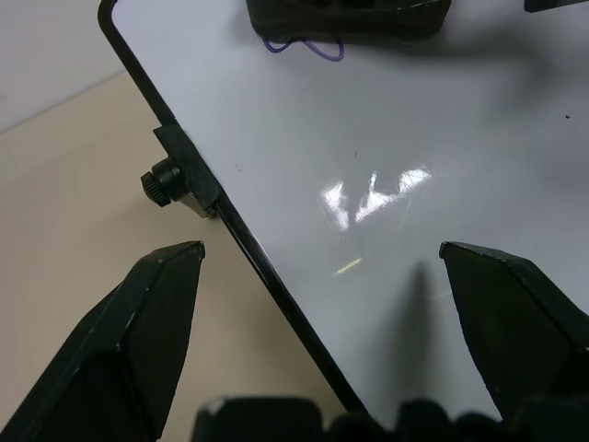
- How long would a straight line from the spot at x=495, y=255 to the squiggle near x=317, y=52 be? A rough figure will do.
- The distance is about 94 millimetres.
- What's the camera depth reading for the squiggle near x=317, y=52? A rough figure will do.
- The camera is 133 millimetres from the squiggle near x=317, y=52.
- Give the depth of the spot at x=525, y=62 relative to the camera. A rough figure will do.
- 129 millimetres.
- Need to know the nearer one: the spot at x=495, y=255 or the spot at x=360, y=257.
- The nearer one is the spot at x=495, y=255.
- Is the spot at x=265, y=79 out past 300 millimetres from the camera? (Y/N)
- N
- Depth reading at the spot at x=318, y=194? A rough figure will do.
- Estimated at 120 millimetres.
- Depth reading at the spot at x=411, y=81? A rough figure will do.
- Close to 130 millimetres.
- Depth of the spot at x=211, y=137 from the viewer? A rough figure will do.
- It's roughly 125 millimetres from the lens.
